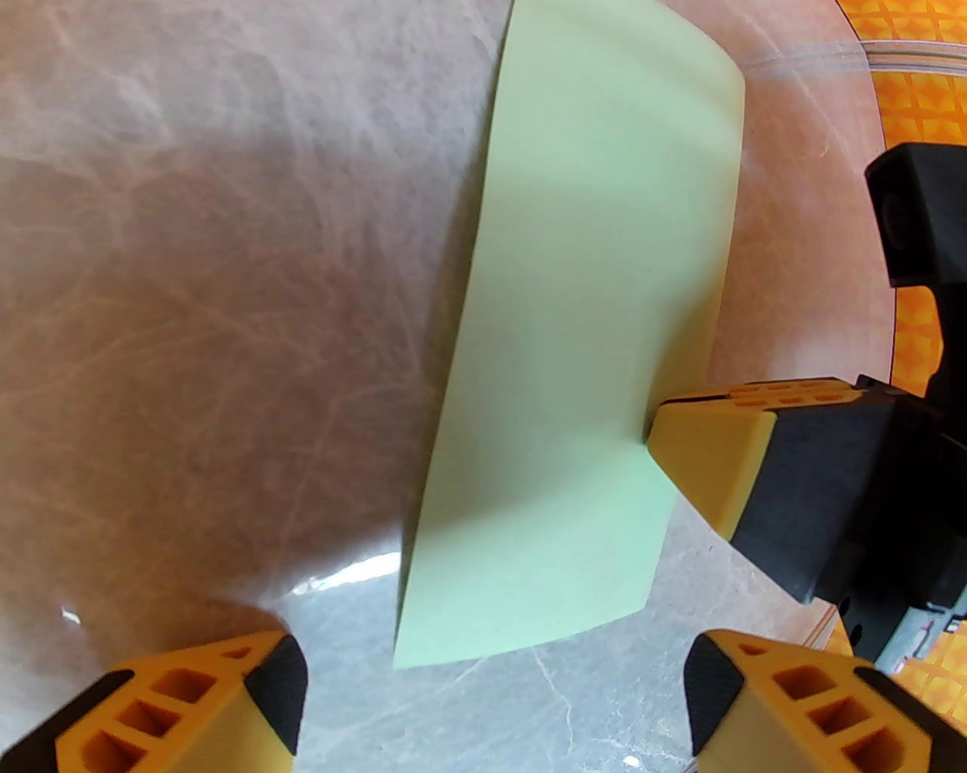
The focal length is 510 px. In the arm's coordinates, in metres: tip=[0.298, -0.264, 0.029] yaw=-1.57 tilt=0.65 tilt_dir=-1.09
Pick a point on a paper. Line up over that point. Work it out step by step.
Paper: pixel (575, 362)
Spot straight below the gripper: (402, 595)
Offset right in the picture: about 0.047 m
Offset up in the picture: about 0.049 m
Picture right, in the arm's axes = (cos(yaw), sin(yaw)) = (cos(-1.57), sin(-1.57)) = (0.001, -1.000)
Picture up, in the arm's axes = (-sin(yaw), cos(yaw)) = (1.000, 0.001)
Move = offset right * picture right + offset up * picture up = 0.047 * (0.001, -1.000) + 0.049 * (1.000, 0.001) = (0.049, -0.047) m
Target = tip + move = (0.298, -0.264) + (0.049, -0.047) = (0.347, -0.311) m
Distance to move = sqrt(0.049^2 + (-0.047)^2) = 0.068 m
Lined up before moving (within 0.02 m)? 0.068 >= 0.02, so no
